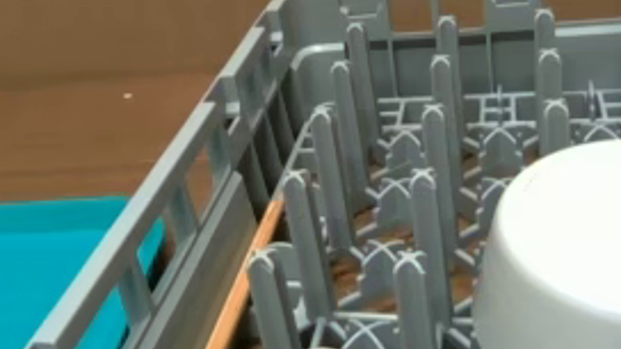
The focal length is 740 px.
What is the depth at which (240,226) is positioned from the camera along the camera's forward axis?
1.259 ft

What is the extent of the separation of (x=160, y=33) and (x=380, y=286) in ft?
1.257

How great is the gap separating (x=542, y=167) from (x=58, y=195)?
13.98 inches

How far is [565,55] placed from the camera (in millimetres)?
467

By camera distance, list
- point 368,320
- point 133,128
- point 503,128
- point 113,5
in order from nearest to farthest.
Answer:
point 368,320
point 503,128
point 133,128
point 113,5

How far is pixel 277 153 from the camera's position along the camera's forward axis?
44.4 cm

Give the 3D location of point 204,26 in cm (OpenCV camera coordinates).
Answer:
(-9.4, -13.1, 64.2)

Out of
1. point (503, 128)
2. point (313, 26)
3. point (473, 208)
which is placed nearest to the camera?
point (473, 208)

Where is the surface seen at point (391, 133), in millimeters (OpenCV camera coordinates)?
(51, -27, 479)

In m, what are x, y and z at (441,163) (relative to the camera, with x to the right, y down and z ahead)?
(0.072, -0.007, 0.417)

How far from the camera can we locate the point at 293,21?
481 millimetres

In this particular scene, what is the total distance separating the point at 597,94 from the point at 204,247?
0.868 feet

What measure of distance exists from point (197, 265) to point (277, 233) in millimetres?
68

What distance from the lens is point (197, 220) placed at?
34.3cm

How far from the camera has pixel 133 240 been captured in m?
0.283

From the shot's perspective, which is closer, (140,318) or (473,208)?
(140,318)

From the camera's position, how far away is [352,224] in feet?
1.287

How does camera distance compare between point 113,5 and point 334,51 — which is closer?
point 334,51

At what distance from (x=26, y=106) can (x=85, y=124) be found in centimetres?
9.4

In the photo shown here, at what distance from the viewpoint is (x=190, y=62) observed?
66.3cm

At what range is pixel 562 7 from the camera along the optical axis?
473 millimetres

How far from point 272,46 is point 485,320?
248 mm

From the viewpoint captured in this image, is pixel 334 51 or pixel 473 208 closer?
pixel 473 208
